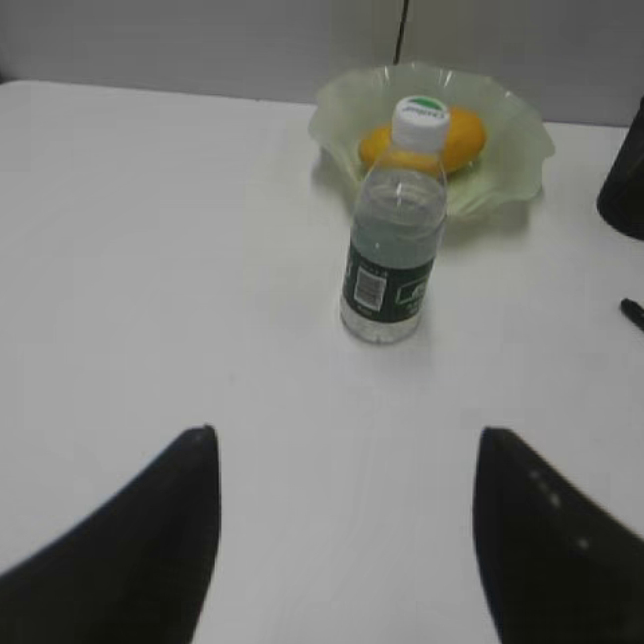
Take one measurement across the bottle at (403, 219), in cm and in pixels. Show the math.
Physical size ≈ 5.3 cm
Edges: (355, 212), (442, 226)
Apparent size = √((442 − 355)² + (226 − 212)²) = 88 px
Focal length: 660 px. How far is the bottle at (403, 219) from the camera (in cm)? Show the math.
Distance from the camera = focal length × physical size ÷ apparent size = 660 × 5.3 ÷ 88 = 39.8 cm
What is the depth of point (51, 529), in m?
0.352
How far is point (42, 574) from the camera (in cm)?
7.3
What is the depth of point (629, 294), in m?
0.521
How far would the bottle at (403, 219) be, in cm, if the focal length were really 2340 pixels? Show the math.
Distance from the camera = focal length × physical size ÷ apparent size = 2340 × 5.3 ÷ 88 = 140.9 cm
